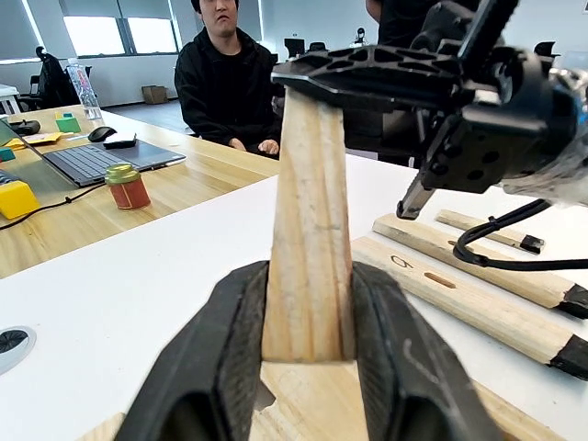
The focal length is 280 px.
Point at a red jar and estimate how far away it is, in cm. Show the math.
Location: (127, 186)
Edges: (117, 164), (134, 208)
Size in the image = √((134 - 117)² + (208 - 164)²) = 47 px
Real size ≈ 7.9 cm
Distance from the camera = focal length × real size / size in the image = 280 × 7.9 / 47 = 47.1 cm
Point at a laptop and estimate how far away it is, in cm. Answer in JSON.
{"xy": [87, 160], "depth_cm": 68.8}
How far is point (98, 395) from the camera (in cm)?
21.7
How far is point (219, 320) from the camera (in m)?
0.065
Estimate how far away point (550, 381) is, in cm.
21.6
